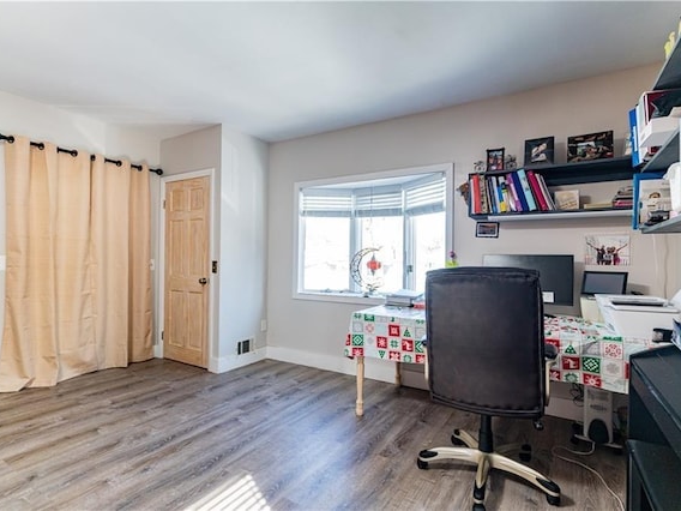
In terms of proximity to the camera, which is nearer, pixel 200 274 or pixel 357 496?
pixel 357 496

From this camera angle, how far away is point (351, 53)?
7.56ft

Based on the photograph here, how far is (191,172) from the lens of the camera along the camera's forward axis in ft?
12.6

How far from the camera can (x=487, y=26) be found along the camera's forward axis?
6.68 ft

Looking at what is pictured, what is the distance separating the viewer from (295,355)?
12.9 ft

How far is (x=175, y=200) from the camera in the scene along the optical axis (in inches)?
157

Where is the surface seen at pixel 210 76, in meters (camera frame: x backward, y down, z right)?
(-2.62, -1.32, -0.96)

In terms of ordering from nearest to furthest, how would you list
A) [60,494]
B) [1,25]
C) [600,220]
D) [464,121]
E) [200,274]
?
[60,494]
[1,25]
[600,220]
[464,121]
[200,274]

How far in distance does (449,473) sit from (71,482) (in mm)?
1958

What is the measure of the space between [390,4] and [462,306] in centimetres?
160

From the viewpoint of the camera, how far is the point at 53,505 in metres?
1.62

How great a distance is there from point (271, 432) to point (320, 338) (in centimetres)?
149

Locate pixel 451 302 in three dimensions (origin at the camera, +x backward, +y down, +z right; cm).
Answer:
(-176, 23, 55)

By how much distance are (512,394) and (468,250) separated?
5.05ft

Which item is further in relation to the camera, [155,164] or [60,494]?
[155,164]

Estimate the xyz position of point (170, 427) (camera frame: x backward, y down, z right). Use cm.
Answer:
(-239, 116, -115)

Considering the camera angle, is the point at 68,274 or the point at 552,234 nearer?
the point at 552,234

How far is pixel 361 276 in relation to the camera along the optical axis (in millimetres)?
3874

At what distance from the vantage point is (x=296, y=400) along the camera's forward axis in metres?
2.90

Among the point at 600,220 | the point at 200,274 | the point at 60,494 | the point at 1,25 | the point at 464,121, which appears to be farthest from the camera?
the point at 200,274

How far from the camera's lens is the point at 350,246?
4111 mm

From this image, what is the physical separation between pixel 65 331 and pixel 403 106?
3.69m

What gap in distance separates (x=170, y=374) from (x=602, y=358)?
3493mm
